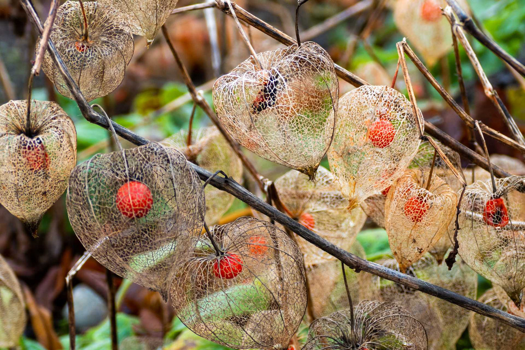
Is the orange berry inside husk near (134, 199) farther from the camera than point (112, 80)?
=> no
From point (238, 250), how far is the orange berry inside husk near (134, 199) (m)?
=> 0.057 metres
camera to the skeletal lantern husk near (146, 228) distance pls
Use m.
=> 0.255 metres
